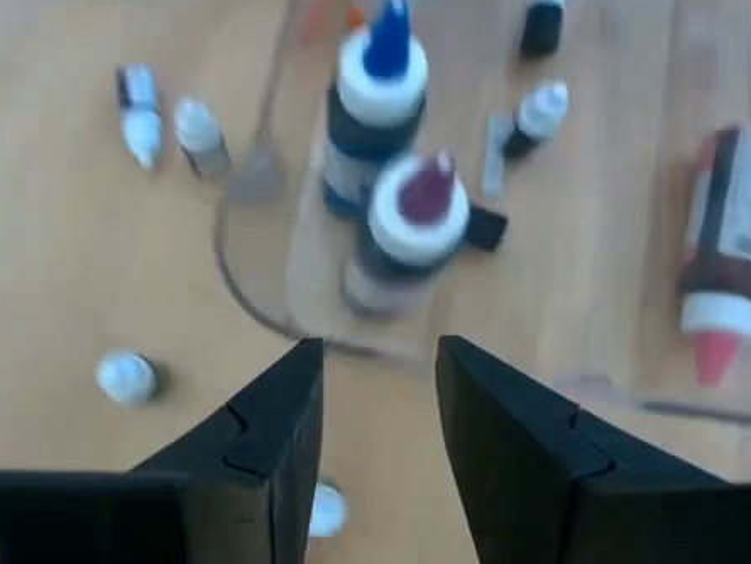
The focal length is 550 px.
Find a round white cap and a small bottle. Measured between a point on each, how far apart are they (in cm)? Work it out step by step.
Round white cap: pixel (724, 312), depth ~ 23.3 cm
Small bottle: pixel (543, 105), depth ~ 23.3 cm
Difference across the image ~ 11.8 cm
Depth difference = 23.3 - 23.3 = 0.0 cm
Straight-line distance = sqrt(difference across the image**2 + depth difference**2) = sqrt(11.8**2 + 0.0**2) = 11.8 cm
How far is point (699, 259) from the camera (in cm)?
24.5
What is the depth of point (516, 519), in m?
0.069
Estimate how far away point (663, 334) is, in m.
0.253
